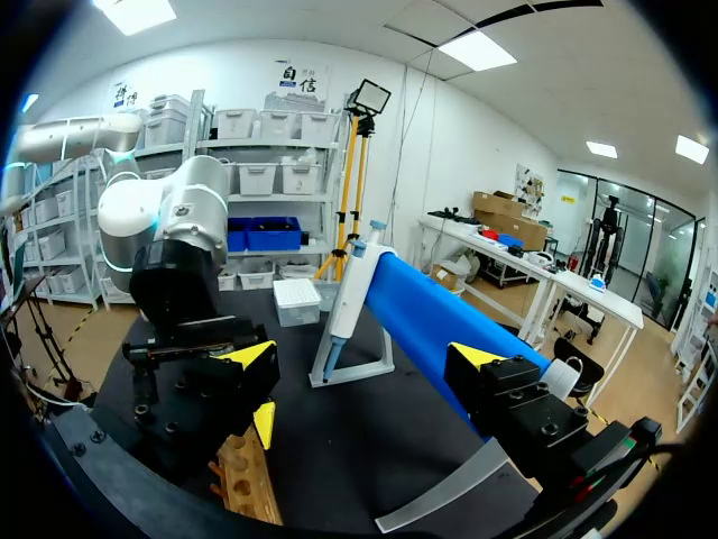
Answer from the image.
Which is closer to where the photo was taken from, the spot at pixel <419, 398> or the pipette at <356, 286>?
pipette at <356, 286>
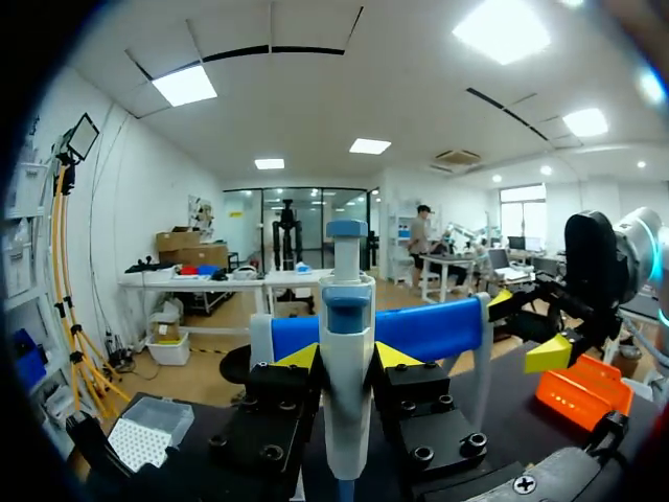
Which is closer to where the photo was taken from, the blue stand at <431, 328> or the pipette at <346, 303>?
pipette
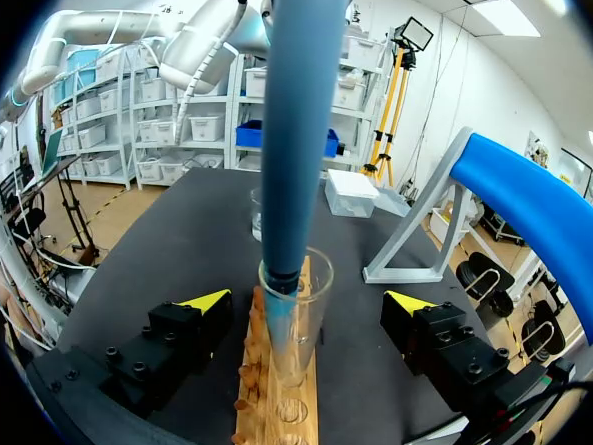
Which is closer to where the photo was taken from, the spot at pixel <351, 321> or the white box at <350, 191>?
spot at pixel <351, 321>
